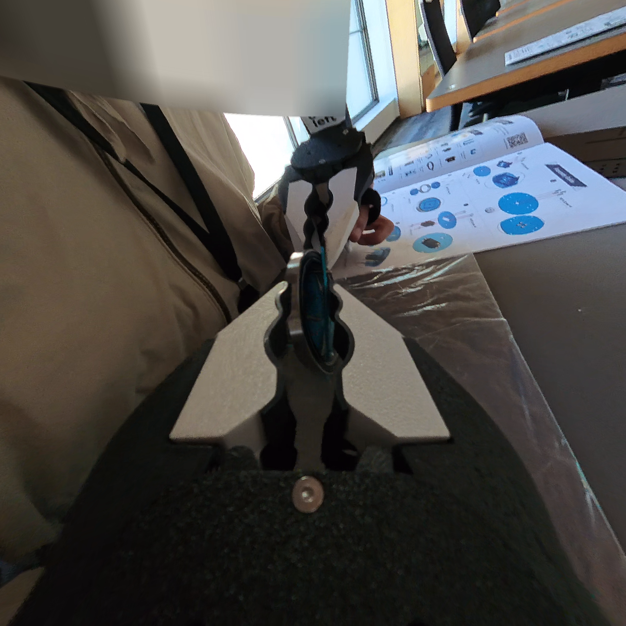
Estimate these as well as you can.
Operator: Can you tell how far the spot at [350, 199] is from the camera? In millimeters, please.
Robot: 222 millimetres.
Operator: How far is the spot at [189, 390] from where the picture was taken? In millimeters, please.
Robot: 75 millimetres.
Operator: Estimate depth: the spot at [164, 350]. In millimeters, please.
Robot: 222 millimetres.
